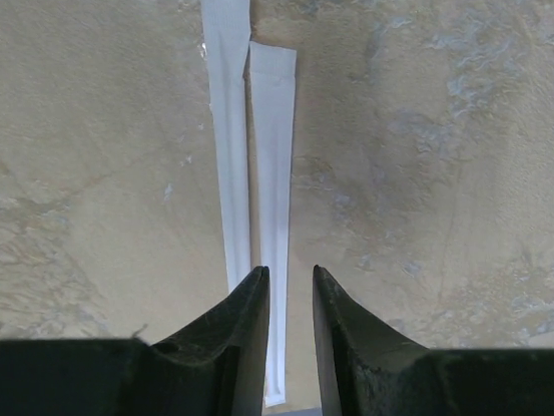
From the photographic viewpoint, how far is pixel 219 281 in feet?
0.645

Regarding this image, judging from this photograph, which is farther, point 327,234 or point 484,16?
point 327,234

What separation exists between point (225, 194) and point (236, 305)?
0.069 m

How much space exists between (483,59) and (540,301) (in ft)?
0.462

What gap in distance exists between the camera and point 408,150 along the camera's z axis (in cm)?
14.4

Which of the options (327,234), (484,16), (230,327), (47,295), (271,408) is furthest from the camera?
(271,408)

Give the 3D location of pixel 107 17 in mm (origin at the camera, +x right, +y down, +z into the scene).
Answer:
(-50, -56, 120)

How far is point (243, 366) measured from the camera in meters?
0.075

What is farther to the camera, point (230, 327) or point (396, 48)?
point (396, 48)

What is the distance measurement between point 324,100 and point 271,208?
0.051m

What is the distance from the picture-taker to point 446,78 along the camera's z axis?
126 mm

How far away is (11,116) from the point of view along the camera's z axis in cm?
14.4

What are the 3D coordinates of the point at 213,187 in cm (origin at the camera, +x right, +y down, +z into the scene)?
(-2.5, -0.8, 15.9)

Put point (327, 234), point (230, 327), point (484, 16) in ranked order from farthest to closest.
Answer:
point (327, 234) > point (484, 16) > point (230, 327)

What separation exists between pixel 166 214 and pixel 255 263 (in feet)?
0.154

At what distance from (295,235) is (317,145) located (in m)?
0.046

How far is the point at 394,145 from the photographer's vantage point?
143mm

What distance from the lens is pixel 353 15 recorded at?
0.116 meters

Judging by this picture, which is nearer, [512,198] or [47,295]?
[512,198]

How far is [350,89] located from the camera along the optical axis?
0.428 ft

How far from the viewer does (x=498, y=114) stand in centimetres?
13.3

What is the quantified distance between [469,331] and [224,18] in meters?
0.202

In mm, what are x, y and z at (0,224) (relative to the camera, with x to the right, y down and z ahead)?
(-123, 7, 178)
